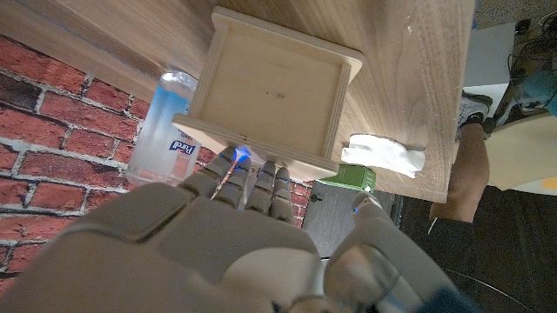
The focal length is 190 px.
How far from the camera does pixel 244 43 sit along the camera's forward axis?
157mm

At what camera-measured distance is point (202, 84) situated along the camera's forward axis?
0.147m

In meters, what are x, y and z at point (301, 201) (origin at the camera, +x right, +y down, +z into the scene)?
(0.131, 0.236, 1.293)

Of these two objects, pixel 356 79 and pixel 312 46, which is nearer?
pixel 312 46

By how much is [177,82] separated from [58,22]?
0.176 meters

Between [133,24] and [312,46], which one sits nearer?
[312,46]

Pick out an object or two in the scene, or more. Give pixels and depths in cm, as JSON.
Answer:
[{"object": "box", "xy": [276, 87], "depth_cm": 15.3}]

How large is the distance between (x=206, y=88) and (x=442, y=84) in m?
0.216

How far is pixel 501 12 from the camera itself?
2.474ft

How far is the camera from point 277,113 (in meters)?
0.150

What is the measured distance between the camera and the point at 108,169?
55.6 centimetres

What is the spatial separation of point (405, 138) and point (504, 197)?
2060 millimetres

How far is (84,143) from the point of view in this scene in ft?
1.683

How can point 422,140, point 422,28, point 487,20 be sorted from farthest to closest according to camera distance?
point 487,20 > point 422,140 > point 422,28

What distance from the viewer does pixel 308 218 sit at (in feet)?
8.202

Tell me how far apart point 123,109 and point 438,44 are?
0.712 meters

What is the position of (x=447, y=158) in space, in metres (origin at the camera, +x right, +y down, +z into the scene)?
(0.296, -0.007, 0.345)

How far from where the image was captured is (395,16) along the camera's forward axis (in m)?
0.139
